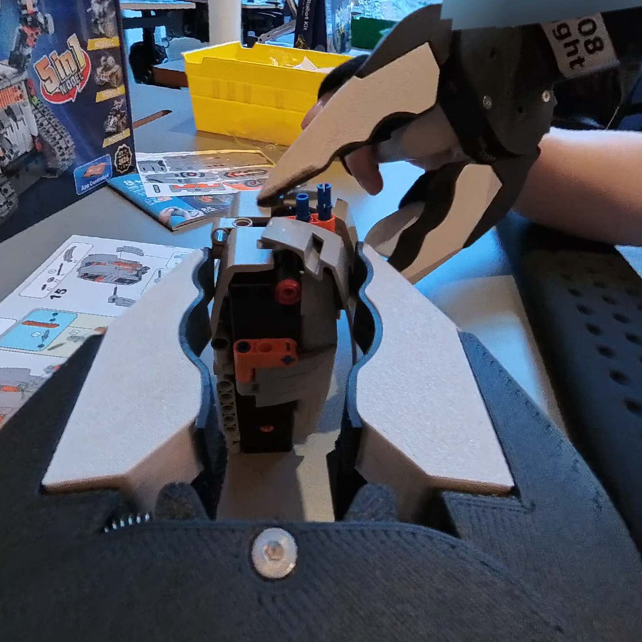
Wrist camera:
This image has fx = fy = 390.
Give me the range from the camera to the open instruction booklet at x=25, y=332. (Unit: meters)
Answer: 0.217
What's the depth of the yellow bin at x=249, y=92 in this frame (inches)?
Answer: 19.4
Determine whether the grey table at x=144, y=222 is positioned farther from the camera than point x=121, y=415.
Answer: yes
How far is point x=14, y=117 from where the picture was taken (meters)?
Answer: 0.255
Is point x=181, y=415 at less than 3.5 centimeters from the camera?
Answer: no
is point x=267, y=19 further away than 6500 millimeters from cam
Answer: no
